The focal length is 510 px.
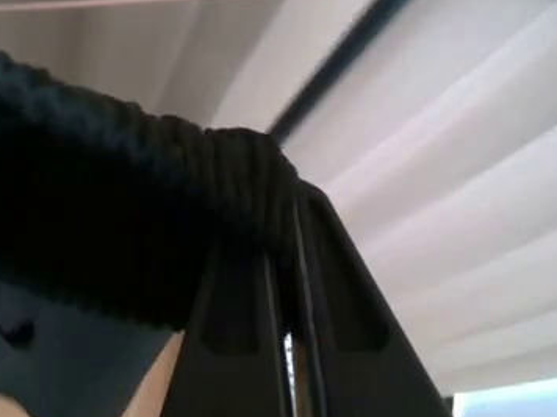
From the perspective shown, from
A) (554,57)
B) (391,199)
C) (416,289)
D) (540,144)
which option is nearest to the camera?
(554,57)

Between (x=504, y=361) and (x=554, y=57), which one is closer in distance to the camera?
(x=554, y=57)

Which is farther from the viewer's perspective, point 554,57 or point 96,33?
point 96,33

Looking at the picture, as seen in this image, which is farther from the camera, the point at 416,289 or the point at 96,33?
the point at 416,289

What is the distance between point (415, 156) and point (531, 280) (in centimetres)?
37.5

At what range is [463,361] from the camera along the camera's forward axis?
135.4 centimetres

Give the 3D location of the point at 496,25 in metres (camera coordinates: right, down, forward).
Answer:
(0.254, -0.215, 0.619)

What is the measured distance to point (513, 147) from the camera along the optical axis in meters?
0.754

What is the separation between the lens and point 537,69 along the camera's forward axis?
0.654 m

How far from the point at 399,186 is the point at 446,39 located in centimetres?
30.2

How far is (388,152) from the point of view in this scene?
839 millimetres

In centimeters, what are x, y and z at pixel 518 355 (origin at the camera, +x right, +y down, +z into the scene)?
(56.7, 35.0, 124.5)

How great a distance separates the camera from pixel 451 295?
1.125m

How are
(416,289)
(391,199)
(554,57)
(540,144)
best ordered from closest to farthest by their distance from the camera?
1. (554,57)
2. (540,144)
3. (391,199)
4. (416,289)

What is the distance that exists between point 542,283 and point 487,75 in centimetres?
49.6

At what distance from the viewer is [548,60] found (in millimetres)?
641

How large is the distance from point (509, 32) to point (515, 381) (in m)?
1.036

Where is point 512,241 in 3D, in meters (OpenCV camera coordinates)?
(0.406, 0.058, 0.919)

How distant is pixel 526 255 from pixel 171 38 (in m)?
0.717

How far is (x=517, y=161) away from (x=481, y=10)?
0.255 metres

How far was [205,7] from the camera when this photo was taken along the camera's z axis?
70.7 centimetres

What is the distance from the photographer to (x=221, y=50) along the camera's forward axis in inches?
29.33

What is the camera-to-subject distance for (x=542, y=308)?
1.060 meters
